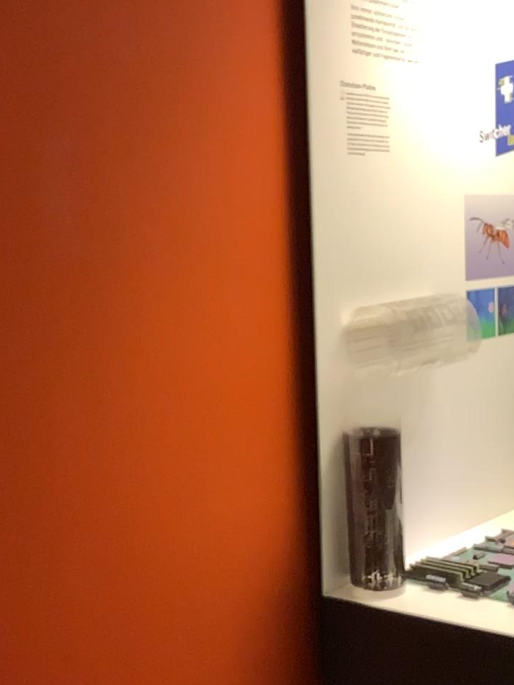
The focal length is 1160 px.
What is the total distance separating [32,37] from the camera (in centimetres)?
125

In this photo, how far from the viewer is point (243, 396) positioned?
5.11 feet

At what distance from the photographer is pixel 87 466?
1329 mm

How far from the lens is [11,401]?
1.25 meters

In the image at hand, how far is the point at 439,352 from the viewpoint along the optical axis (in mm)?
1814

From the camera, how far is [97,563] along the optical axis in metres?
1.34

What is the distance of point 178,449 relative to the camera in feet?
4.77

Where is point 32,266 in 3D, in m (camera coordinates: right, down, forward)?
(-0.24, -0.08, 1.26)

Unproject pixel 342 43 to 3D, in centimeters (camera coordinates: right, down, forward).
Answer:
(12, -43, 167)

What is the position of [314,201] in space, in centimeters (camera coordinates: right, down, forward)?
(8, -20, 161)

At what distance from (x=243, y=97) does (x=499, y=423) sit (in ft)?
2.49

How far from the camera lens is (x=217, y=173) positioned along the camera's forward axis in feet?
4.90

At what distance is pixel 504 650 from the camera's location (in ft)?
4.77
